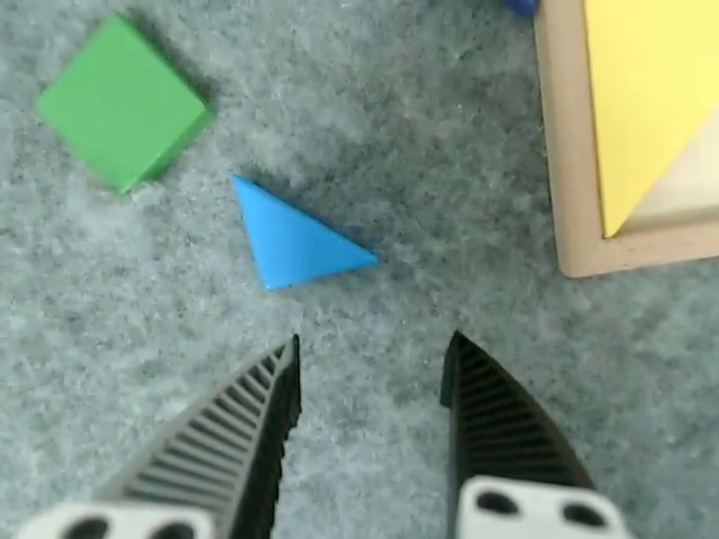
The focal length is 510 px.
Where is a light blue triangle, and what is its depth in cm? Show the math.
Location: (298, 240)
Opposite edges: (265, 286), (307, 214)
Apparent size = sqrt((307 - 265)^2 + (286 - 214)^2) = 83 px
Physical size: about 2.4 cm
Depth = focal length * physical size / apparent size = 510 * 2.4 / 83 = 14.7 cm
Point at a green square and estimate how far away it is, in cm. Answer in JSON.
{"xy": [121, 101], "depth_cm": 13.6}
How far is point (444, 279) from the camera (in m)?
0.149
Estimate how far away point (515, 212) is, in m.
0.145
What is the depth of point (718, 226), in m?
0.136
